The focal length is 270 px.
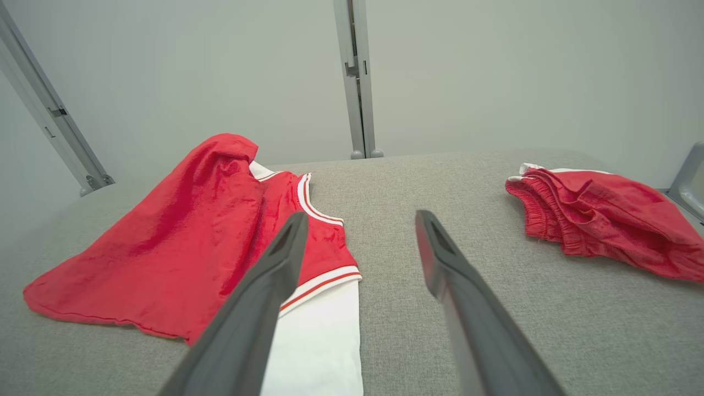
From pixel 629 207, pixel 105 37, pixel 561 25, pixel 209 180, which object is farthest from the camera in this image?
pixel 105 37

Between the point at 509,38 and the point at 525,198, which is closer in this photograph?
the point at 525,198

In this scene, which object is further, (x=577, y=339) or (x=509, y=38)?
(x=509, y=38)

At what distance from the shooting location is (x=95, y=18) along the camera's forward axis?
2.396 ft

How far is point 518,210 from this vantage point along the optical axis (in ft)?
1.108

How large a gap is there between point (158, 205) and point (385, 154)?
66.9cm

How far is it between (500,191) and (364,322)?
0.883ft

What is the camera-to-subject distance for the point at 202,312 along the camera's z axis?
253mm

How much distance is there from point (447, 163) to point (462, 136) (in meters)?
0.408

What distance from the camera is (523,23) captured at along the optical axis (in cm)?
65.2

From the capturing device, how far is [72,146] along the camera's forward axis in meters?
0.896

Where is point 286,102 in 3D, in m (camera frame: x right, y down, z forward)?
(-0.192, -0.287, 0.824)

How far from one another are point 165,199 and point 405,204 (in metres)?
0.317

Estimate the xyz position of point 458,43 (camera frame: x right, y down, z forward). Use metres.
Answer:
(0.281, -0.399, 0.693)

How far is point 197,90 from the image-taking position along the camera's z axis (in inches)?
32.43

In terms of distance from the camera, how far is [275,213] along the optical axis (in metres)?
0.359

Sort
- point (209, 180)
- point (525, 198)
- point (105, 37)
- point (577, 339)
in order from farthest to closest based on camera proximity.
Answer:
point (105, 37) → point (209, 180) → point (525, 198) → point (577, 339)

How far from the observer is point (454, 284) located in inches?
2.94

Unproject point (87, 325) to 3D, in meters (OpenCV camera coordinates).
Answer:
(-0.277, 0.137, 0.274)

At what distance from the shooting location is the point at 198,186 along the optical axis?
372mm

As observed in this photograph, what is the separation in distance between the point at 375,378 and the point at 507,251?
18.7cm

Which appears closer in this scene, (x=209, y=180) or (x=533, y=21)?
(x=209, y=180)

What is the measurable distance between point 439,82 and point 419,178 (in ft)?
1.481
